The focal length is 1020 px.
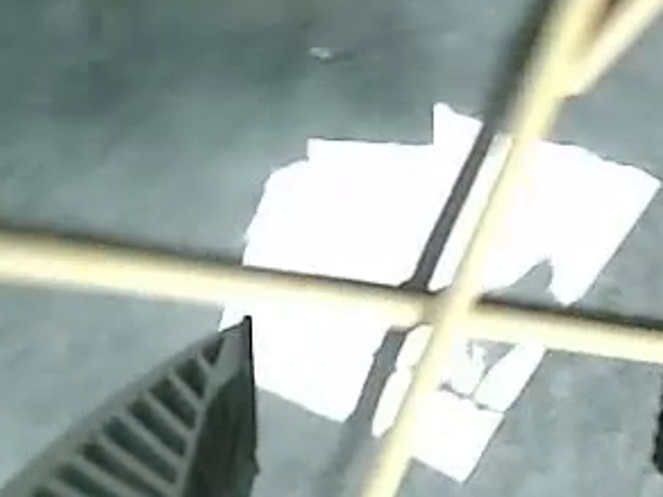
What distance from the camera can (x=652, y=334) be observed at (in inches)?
7.32

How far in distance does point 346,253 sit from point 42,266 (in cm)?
5.0

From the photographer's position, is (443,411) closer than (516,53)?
No

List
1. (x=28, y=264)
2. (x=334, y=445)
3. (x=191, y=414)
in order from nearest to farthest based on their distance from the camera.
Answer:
(x=191, y=414), (x=28, y=264), (x=334, y=445)

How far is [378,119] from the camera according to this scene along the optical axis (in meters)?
0.167

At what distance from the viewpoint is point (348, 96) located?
0.165m

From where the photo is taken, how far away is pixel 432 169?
0.172m

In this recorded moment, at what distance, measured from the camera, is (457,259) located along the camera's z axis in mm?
178

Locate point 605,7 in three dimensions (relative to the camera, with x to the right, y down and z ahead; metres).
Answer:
(0.045, -0.039, 0.165)

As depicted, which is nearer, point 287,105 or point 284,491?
point 287,105

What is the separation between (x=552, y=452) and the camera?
196 millimetres

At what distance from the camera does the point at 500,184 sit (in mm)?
169

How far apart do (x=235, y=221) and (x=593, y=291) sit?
0.066 m

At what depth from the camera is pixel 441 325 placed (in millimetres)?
176

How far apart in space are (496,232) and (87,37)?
0.240 ft

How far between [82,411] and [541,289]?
8.2 cm

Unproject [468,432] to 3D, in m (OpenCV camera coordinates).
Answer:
(0.025, 0.034, 0.191)

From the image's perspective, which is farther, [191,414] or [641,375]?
[641,375]

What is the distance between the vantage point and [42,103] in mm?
157

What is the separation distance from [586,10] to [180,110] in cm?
6.7

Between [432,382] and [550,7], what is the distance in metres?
0.066

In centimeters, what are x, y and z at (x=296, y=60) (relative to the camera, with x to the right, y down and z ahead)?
(-0.6, -3.0, 16.1)

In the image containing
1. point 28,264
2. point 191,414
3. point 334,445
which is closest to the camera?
point 191,414
